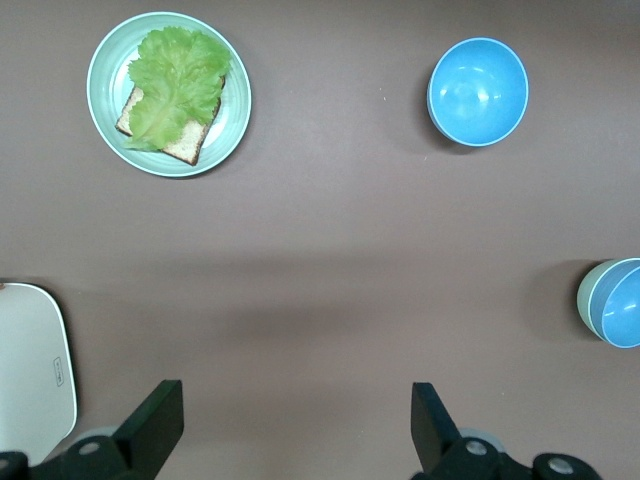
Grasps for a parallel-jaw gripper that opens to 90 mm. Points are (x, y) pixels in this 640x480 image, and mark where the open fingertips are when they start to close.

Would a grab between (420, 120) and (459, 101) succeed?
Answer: Yes

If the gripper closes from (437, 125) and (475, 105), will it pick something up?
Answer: No

